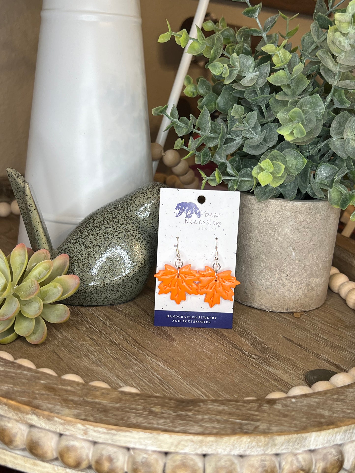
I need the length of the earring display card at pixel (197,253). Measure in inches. About 3.6 inches.
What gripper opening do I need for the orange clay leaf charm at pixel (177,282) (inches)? About 1.1 inches.
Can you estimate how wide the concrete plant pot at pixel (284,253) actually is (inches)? About 3.0 inches.
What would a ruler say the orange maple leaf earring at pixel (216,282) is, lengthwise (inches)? About 1.7 inches.
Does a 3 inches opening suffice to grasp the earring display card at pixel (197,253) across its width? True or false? True.
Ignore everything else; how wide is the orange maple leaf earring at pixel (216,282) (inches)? About 1.1 inches.
